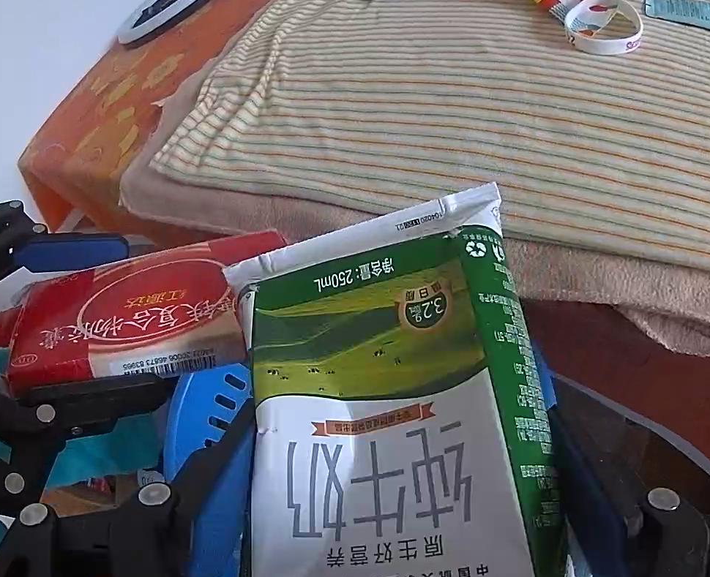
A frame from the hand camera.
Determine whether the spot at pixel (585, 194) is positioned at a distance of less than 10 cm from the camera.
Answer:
No
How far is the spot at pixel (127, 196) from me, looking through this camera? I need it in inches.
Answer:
13.9 in
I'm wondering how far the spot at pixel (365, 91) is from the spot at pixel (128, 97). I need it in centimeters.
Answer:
37.5 cm
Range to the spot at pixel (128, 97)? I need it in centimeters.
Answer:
48.2 cm
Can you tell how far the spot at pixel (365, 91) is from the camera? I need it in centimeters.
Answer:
28.0 cm
